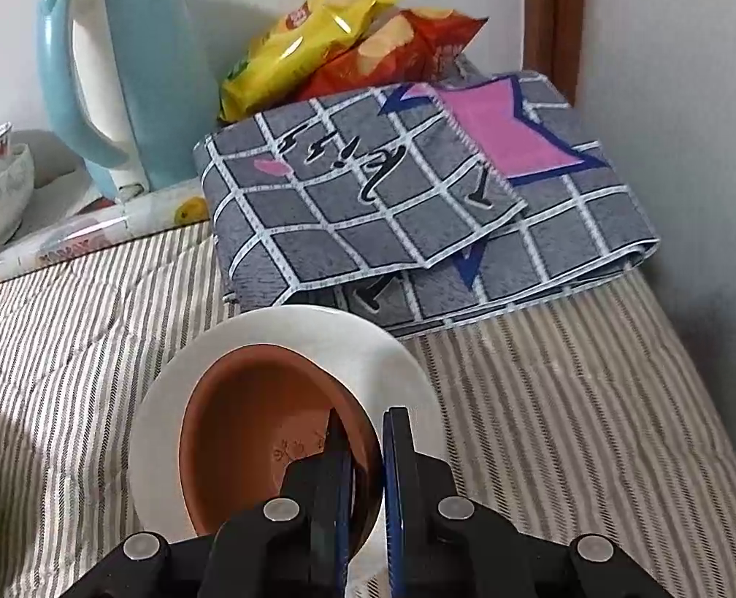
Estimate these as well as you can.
Query: What depth does the camera see point (54,106) at? Reply in plain English.
Result: From where the picture was taken, point (54,106) is about 22.9 centimetres away.
Query: What depth does the camera see point (514,123) at? Reply in plain English.
Result: From where the picture was taken, point (514,123) is about 27.6 centimetres away.
Query: What depth does the camera see point (373,466) at? Reply in plain English.
Result: From where the picture was taken, point (373,466) is about 10.2 centimetres away.
